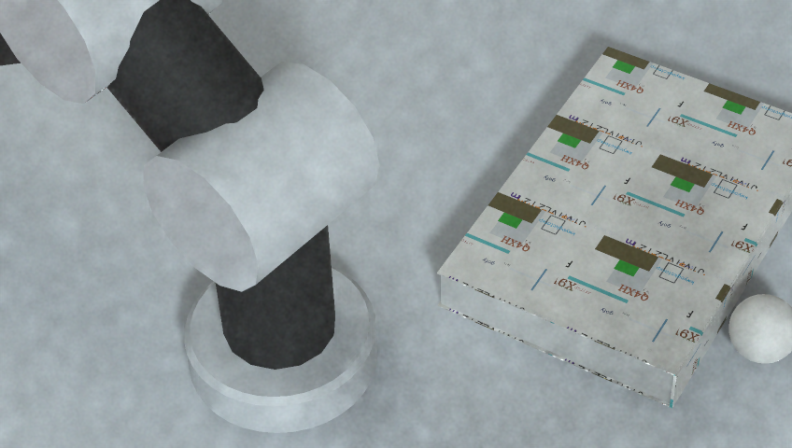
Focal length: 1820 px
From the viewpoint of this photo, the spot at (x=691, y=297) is 112.8 cm away.
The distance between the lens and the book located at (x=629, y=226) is 116.9 cm.
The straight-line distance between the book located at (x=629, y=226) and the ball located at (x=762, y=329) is 11.6 cm.
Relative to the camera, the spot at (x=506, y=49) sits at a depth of 133.4 cm.
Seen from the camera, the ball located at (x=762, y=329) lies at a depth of 110.4 cm.
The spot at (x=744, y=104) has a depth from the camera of 124.2 cm.
